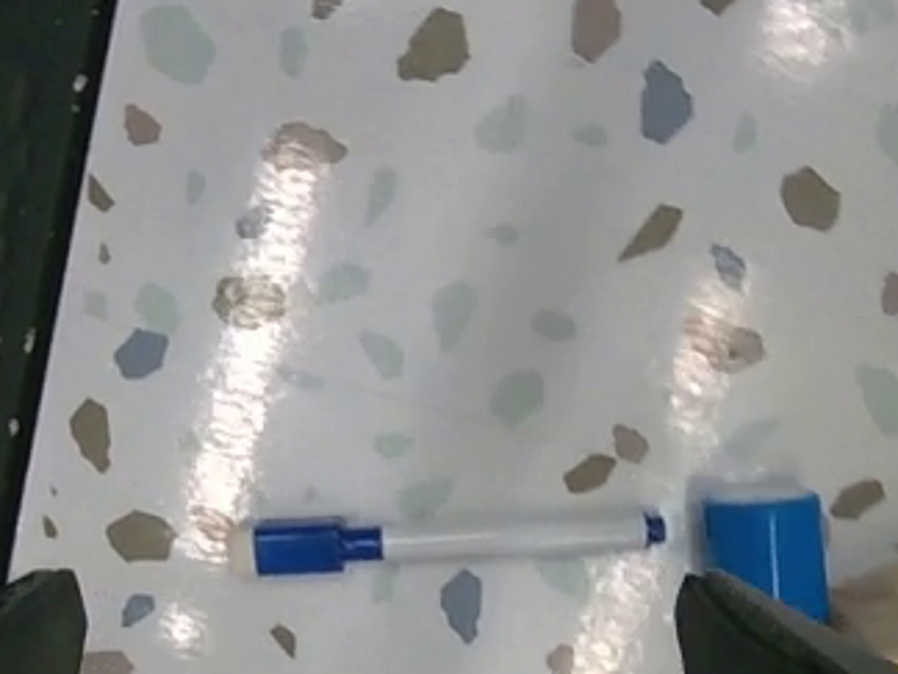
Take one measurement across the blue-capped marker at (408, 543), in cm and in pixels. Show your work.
Physical span ≈ 11.3 cm
Edge pixels: (231, 549), (663, 536)
Apparent span = √((663 − 231)² + (549 − 536)²) = 432 px
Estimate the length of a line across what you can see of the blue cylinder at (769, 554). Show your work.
Physical span ≈ 2.6 cm
Edge pixels: (709, 560), (825, 550)
Apparent span = √((825 − 709)² + (560 − 550)²) = 116 px
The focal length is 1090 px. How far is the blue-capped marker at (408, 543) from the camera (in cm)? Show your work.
Depth = focal length × physical span / apparent span = 1090 × 11.3 / 432 = 28.5 cm
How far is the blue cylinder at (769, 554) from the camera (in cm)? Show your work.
Depth = focal length × physical span / apparent span = 1090 × 2.6 / 116 = 24.4 cm
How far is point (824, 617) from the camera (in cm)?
25.7
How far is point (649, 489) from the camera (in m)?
0.279
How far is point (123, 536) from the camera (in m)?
0.297
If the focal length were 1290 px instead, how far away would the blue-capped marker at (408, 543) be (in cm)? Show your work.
Depth = focal length × physical span / apparent span = 1290 × 11.3 / 432 = 33.7 cm
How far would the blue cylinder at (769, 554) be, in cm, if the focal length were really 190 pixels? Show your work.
Depth = focal length × physical span / apparent span = 190 × 2.6 / 116 = 4.3 cm
